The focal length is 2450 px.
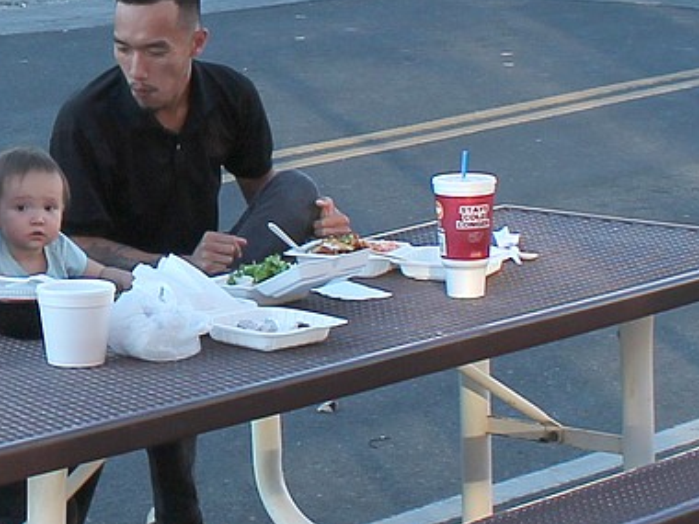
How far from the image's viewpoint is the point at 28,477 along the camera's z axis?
3982mm

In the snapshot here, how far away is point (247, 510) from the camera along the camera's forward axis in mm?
6398

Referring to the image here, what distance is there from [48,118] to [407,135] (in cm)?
184

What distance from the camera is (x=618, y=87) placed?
1340 centimetres

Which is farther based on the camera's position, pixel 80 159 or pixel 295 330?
pixel 80 159

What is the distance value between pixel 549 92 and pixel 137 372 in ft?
29.4

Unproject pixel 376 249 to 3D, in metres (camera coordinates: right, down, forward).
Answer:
(0.06, -0.03, 5.41)

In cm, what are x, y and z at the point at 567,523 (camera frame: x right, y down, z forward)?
(41, 49, 457)

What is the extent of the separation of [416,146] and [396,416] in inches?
178

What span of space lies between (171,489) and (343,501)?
1.24 metres

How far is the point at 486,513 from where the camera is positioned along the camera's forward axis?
589 cm

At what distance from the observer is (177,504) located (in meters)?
5.33

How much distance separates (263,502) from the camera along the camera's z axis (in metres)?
6.29

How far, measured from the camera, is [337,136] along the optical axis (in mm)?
12015

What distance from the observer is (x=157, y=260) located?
558cm

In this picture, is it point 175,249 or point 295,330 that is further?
point 175,249

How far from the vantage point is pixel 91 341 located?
4467 mm

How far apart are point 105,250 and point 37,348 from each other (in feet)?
2.93

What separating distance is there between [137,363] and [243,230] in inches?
47.2

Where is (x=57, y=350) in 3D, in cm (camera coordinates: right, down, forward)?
(-54, 16, 448)
